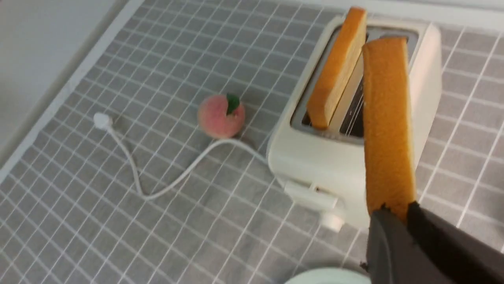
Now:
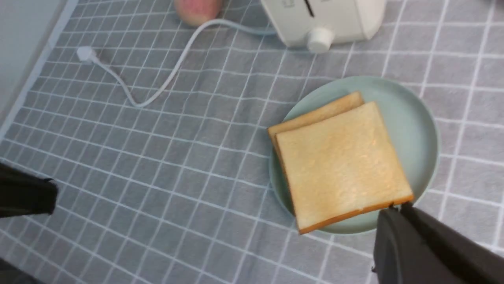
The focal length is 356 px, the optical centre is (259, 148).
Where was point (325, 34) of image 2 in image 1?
[336, 222]
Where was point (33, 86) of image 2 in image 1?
[46, 127]
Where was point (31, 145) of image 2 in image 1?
[34, 193]
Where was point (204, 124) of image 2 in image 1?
[204, 246]
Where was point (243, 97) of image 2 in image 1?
[247, 230]
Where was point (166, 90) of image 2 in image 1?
[174, 189]
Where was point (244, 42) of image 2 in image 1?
[258, 170]
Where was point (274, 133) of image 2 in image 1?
out of view
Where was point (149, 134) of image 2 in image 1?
[148, 232]
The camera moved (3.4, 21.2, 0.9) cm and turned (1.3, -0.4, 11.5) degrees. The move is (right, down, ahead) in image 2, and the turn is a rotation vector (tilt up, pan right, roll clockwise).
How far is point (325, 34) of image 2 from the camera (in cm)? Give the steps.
Same point in image 1: (336, 222)
Lens distortion: small
Without the rotation = (336, 222) rotated by (-1.3, 0.4, -11.5) degrees = (353, 213)
Parallax in y = 213 - 34 = 179 px
Pixels from centre = 213 - 148 = 65 px
Depth = (focal length · move down - pixels from centre · move ahead) / parallax = (356 · 21.2 - 65 · 0.9) / 179 = (7547.2 - 58.5) / 179 = 7488.7 / 179 = 41.8 cm
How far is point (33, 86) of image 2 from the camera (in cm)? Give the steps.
Same point in image 1: (46, 127)
Lens distortion: small
Without the rotation = (46, 127) rotated by (-1.3, 0.4, -11.5) degrees = (50, 178)
Parallax in y = 178 - 86 = 92 px
Pixels from centre = 178 - 148 = 30 px
Depth = (focal length · move down - pixels from centre · move ahead) / parallax = (356 · 21.2 - 30 · 0.9) / 92 = (7547.2 - 27) / 92 = 7520.2 / 92 = 81.7 cm
